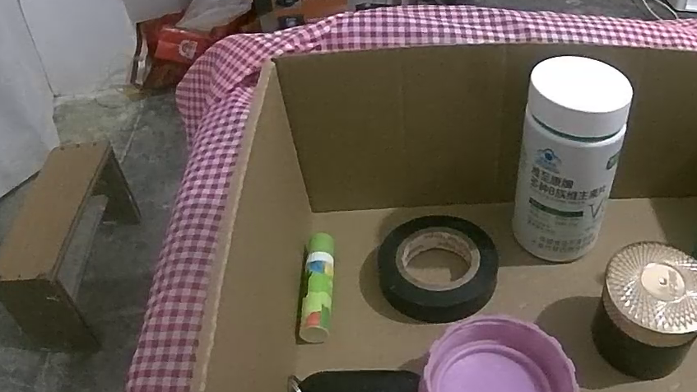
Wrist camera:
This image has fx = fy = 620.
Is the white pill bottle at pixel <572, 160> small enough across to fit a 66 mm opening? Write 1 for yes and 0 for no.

1

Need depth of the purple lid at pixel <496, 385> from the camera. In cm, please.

30.8

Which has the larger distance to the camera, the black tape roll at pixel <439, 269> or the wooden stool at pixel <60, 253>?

wooden stool

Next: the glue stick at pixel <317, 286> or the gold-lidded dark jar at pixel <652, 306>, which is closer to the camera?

gold-lidded dark jar

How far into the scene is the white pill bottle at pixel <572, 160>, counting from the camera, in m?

0.306

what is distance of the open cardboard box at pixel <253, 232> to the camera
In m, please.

0.259

